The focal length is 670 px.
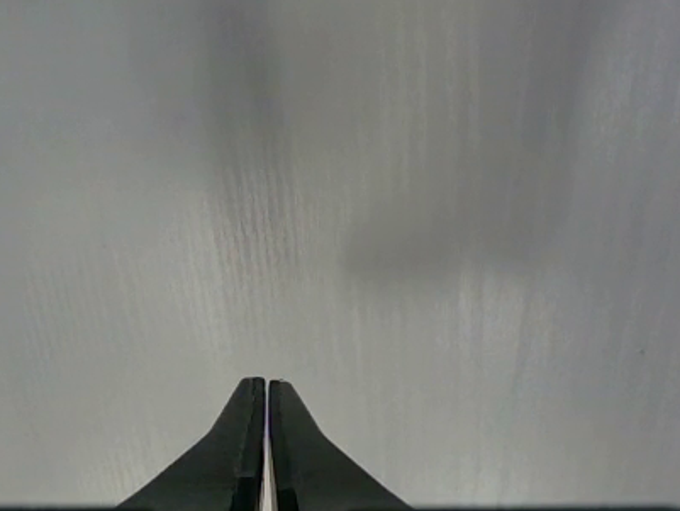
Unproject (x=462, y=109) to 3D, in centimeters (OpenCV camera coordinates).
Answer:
(2.7, -3.2, 15.5)

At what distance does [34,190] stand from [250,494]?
0.435 ft

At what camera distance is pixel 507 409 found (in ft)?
0.60

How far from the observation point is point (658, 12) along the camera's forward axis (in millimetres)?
142

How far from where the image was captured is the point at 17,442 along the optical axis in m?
0.22

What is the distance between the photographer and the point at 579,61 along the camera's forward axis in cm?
14.7

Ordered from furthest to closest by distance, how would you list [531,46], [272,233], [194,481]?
[272,233] > [531,46] > [194,481]

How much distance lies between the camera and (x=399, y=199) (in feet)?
0.54

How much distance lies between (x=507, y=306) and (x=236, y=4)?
9.7cm

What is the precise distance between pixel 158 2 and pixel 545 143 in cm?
9.5

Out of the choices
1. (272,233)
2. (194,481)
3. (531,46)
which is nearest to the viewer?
(194,481)

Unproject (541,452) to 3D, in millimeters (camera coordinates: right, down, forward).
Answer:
(55, 54, 185)

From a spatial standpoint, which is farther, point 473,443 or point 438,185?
point 473,443

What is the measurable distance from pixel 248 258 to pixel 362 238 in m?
0.03

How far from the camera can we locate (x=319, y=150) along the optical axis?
0.16m

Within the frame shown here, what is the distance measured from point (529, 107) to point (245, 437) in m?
0.10

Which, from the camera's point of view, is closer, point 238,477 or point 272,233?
point 238,477

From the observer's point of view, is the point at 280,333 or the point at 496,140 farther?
the point at 280,333

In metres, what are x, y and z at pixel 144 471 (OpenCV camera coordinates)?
(-0.066, 0.073, 0.216)

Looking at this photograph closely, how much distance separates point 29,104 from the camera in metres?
0.17

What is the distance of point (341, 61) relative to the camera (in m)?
0.16

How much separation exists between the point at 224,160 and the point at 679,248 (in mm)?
109

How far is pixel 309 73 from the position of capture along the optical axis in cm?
15.8
